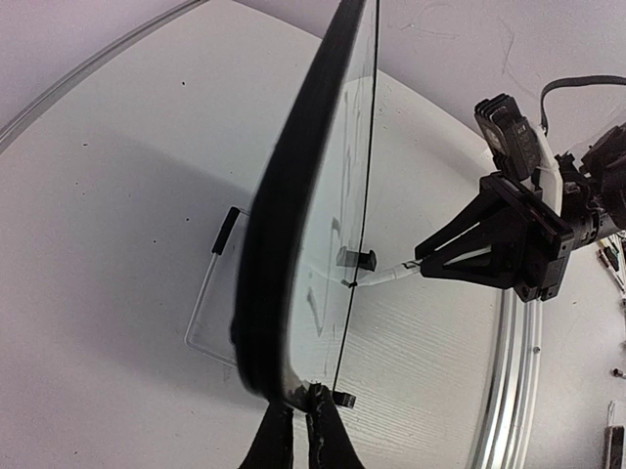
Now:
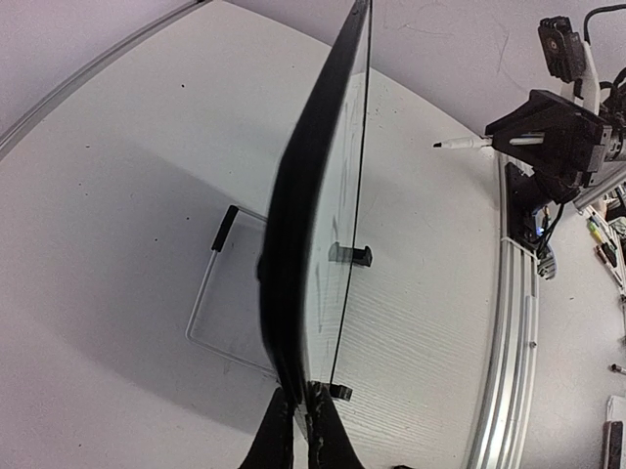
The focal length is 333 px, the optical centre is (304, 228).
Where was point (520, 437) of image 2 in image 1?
[523, 443]
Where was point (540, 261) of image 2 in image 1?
hidden
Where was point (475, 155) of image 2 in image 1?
[479, 158]
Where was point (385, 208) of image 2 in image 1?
[390, 210]
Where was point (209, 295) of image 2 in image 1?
[209, 299]
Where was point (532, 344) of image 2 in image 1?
[536, 349]
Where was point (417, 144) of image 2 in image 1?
[421, 145]
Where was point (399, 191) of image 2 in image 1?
[403, 193]
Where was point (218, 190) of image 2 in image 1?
[219, 189]
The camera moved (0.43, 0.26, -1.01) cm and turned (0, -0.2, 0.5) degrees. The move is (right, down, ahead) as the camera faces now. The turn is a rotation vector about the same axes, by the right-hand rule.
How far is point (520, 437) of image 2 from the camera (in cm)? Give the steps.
Match in image 1: (523, 443)
Lens distortion: too large to triangulate
Depth: about 32.8 cm
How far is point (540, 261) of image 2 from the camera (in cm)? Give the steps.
Match in image 1: hidden, so can't triangulate
Depth: about 50.1 cm
